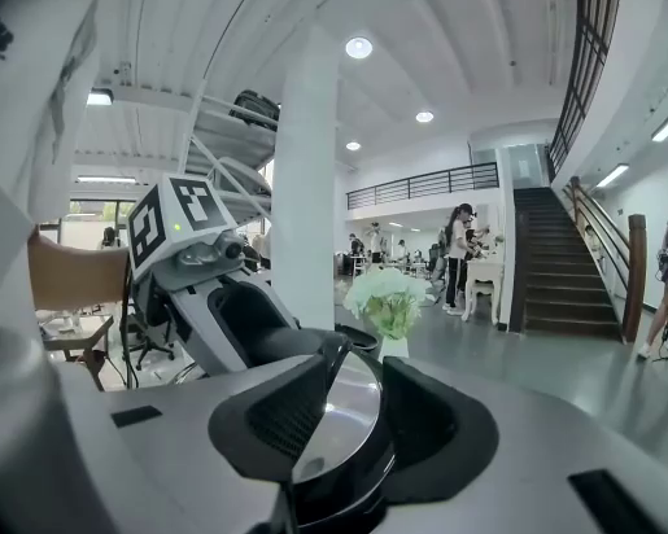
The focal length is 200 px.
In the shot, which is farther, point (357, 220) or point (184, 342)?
point (357, 220)

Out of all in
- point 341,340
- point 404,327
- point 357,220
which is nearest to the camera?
point 341,340

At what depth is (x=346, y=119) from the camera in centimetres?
598.2

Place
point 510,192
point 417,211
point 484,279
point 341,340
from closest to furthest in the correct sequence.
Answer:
1. point 341,340
2. point 510,192
3. point 484,279
4. point 417,211

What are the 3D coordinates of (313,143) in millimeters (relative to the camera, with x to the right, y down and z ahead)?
(-118, -639, 914)

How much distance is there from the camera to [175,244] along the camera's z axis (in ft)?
0.404

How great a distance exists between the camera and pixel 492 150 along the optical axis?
454.4 cm

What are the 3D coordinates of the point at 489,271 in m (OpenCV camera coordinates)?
(1.846, 0.068, 1.922)

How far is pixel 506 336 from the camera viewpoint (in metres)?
1.549

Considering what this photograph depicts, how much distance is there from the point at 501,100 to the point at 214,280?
8168 millimetres

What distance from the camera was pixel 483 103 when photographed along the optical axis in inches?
160.00

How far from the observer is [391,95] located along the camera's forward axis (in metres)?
4.647

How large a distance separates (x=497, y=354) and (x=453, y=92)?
7.124m

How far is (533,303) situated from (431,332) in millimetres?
1349

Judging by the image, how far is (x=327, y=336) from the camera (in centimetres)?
17.3

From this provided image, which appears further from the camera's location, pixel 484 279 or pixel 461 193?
pixel 461 193

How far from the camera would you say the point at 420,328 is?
215.9 centimetres

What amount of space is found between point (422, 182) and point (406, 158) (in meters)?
1.124

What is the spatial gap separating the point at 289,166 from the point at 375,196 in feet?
21.973

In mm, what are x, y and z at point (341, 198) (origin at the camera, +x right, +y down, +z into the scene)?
(286, -2753, 7652)

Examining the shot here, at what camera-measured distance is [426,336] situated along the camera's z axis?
6.359ft

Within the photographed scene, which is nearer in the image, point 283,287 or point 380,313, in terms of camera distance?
point 380,313

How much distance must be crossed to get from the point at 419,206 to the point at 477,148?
9.341 feet
